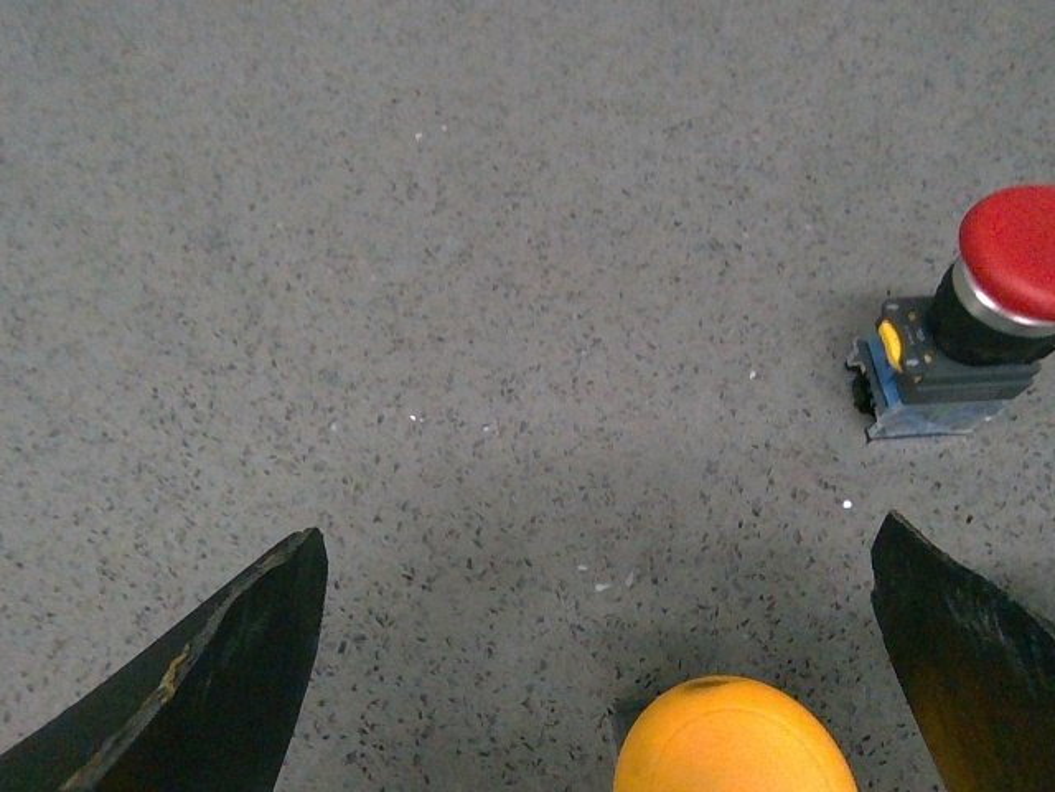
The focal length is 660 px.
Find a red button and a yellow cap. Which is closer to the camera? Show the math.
Red button: pixel (1003, 263), depth ≈ 14.5 cm
Yellow cap: pixel (734, 740), depth ≈ 10.2 cm
Depths: 10.2 < 14.5
Answer: yellow cap
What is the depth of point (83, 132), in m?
0.29
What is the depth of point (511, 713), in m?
0.17
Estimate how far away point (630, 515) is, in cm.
19.8
